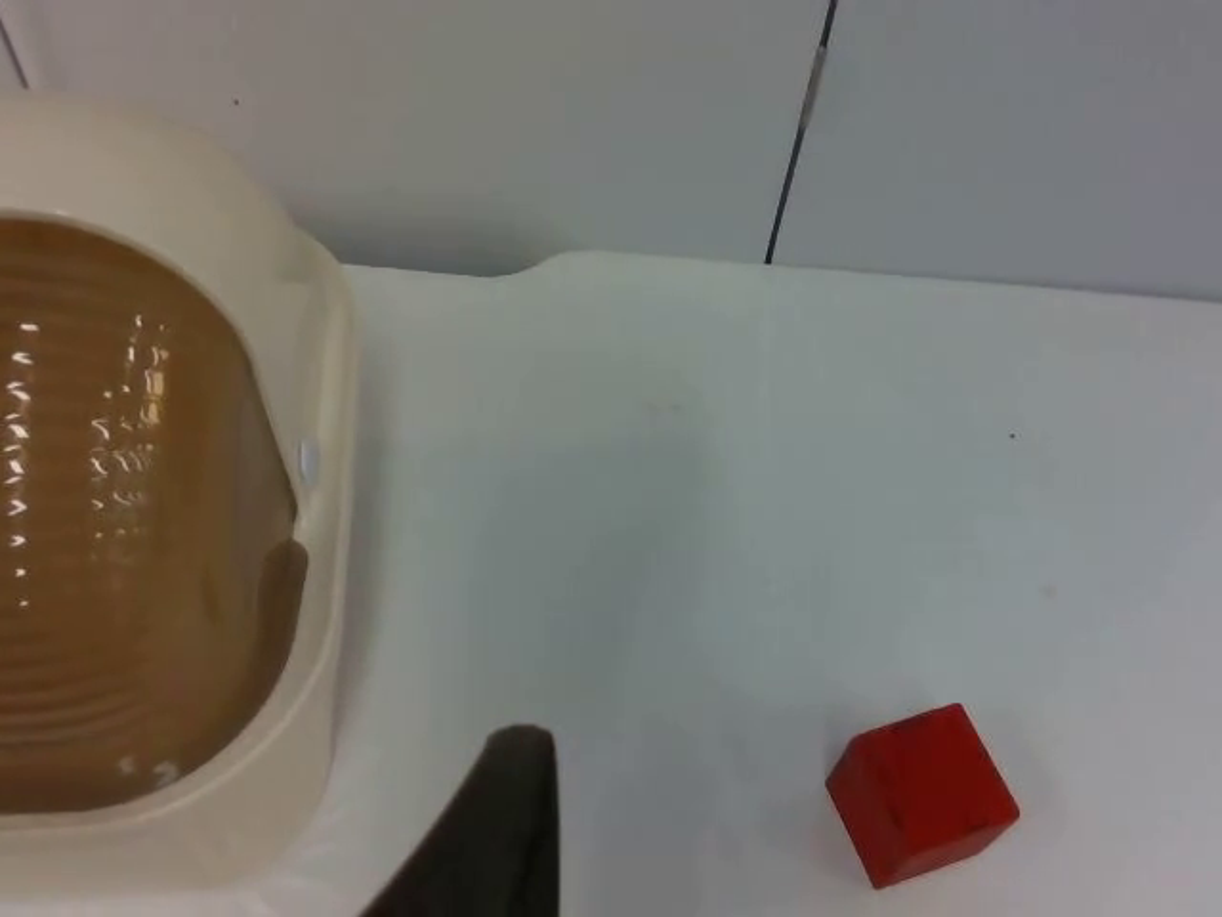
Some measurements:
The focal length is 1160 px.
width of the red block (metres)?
0.067 meters
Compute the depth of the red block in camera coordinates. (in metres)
0.451 meters
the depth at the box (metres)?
0.390 meters
